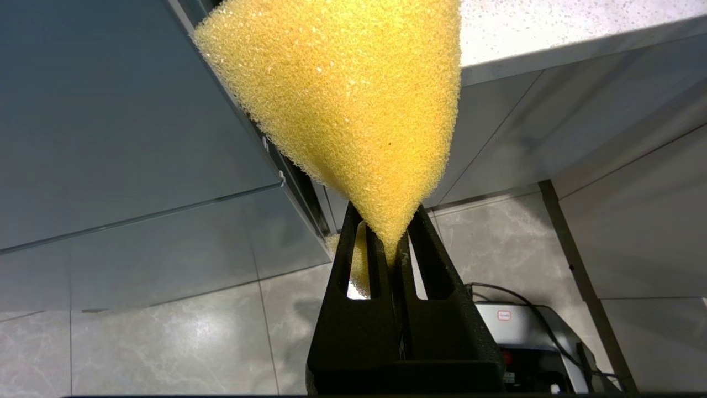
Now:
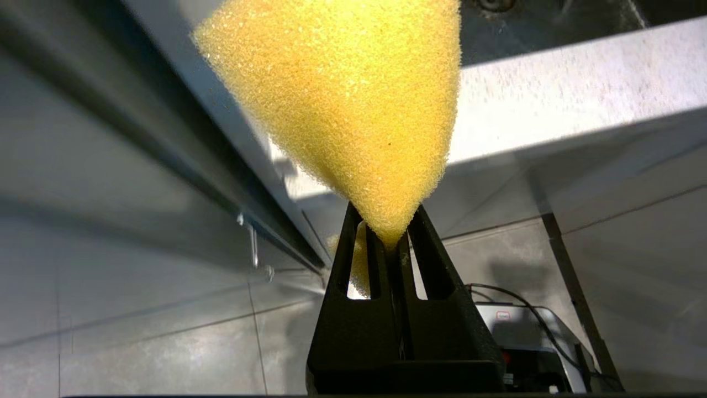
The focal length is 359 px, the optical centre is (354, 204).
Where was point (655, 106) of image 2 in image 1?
[639, 22]
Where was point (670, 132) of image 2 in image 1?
[654, 57]
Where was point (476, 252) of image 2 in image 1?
[475, 221]
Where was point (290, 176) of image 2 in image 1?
hidden
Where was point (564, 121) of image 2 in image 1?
[554, 35]
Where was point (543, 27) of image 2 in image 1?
out of view
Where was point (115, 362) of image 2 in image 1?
[124, 328]
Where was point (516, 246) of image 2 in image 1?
[515, 214]
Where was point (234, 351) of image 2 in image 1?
[240, 316]
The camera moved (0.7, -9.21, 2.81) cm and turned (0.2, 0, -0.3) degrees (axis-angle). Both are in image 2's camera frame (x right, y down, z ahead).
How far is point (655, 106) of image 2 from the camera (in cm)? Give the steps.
Match in image 1: (639, 22)
Lens distortion: small
Without the rotation = (639, 22) rotated by (-0.2, 0, 0.3) degrees = (639, 25)
Shift in y = 25 − 106 = -81 px
Pixels from centre = 25 − 204 = -179 px
Depth = (focal length × move down − pixels from centre × move ahead) ÷ shift = (359 × (-9.21) − (-179) × 2.81) ÷ (-81) = (-3306.39 − (-502.99)) ÷ (-81) = -2803.4 ÷ (-81) = 34.6 cm
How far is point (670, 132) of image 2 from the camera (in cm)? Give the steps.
Match in image 1: (654, 57)
Lens distortion: small
Without the rotation = (654, 57) rotated by (-0.2, 0, 0.3) degrees = (654, 60)
Shift in y = 60 − 132 = -72 px
Pixels from centre = 60 − 204 = -144 px
Depth = (focal length × move down − pixels from centre × move ahead) ÷ shift = (359 × (-9.21) − (-144) × 2.81) ÷ (-72) = (-3306.39 − (-404.64)) ÷ (-72) = -2901.75 ÷ (-72) = 40.3 cm
